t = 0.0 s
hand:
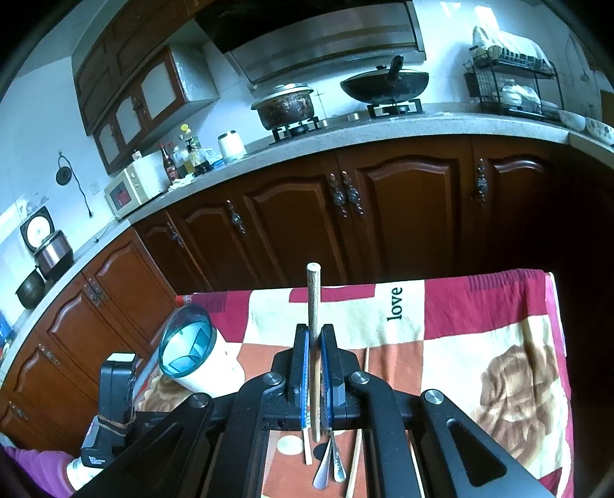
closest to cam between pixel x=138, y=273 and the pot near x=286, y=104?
In this photo, of pixel x=138, y=273 and the pot near x=286, y=104, the one closer to the camera is the pot near x=286, y=104.
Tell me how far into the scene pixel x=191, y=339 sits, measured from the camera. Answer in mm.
Relative to the camera, pixel x=191, y=339 sits at a depth of 366 mm.
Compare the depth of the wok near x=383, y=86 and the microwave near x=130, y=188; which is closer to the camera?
Weighing the wok near x=383, y=86 against the microwave near x=130, y=188 for camera distance, the nearer is the wok.
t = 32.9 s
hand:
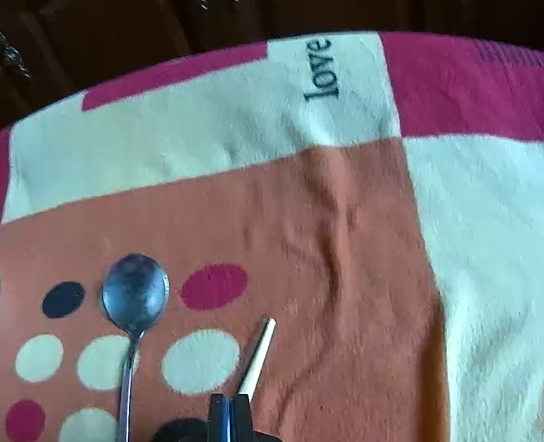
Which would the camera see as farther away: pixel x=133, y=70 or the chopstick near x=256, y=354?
Of pixel x=133, y=70 and the chopstick near x=256, y=354, the more remote from the camera is pixel x=133, y=70.
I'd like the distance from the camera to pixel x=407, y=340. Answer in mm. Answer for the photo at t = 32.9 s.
The photo places pixel x=407, y=340 at a depth of 148 mm.
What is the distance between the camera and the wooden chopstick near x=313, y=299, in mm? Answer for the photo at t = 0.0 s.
Along the camera's viewing axis, the wooden chopstick near x=313, y=299 is 115 mm out.
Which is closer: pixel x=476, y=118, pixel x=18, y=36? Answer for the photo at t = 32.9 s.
In the depth comparison of pixel x=476, y=118 and pixel x=18, y=36, the closer one is pixel x=476, y=118.
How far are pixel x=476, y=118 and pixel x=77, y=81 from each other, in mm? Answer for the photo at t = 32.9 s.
The distance separating pixel x=476, y=118 and pixel x=77, y=81 is roughly 712 mm.
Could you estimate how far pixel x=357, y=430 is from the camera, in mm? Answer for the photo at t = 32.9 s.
The distance between the lens and pixel x=357, y=430 is 125 mm.
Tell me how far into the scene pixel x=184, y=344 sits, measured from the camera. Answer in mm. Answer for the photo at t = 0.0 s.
The estimated depth of pixel x=184, y=344 from the camera is 361 mm.
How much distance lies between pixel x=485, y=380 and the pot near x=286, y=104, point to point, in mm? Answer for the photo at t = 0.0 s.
The vector from pixel x=485, y=380 to the pot near x=286, y=104 has a length of 926 mm.
